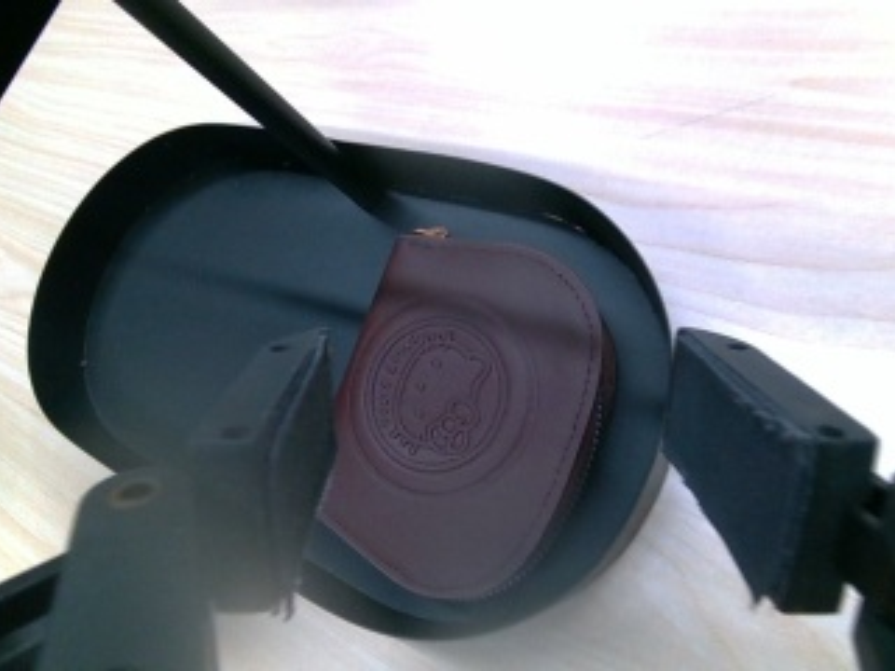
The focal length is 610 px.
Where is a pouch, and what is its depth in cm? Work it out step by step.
Position in the image: (471, 420)
Edges: (403, 587), (530, 249)
Size in the image = √((530 - 403)² + (587 - 249)²) = 361 px
Real size ≈ 10.7 cm
Distance from the camera = focal length × real size / size in the image = 610 × 10.7 / 361 = 18.1 cm
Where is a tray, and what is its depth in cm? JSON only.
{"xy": [118, 280], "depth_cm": 31.4}
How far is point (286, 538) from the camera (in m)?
0.077
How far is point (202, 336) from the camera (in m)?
0.277
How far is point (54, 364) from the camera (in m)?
0.286
